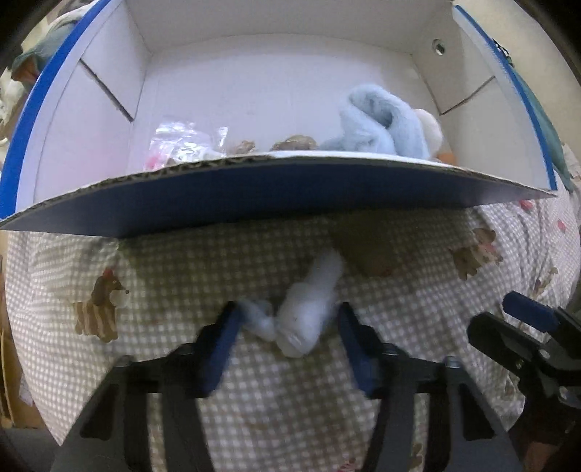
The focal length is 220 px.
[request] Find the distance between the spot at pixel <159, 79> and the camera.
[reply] approx. 14.9 centimetres
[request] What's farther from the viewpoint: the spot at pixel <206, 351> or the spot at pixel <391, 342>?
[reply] the spot at pixel <391, 342>
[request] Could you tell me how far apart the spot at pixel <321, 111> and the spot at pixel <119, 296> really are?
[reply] approx. 20.9 centimetres
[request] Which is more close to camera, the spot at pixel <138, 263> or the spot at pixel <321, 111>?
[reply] the spot at pixel <138, 263>
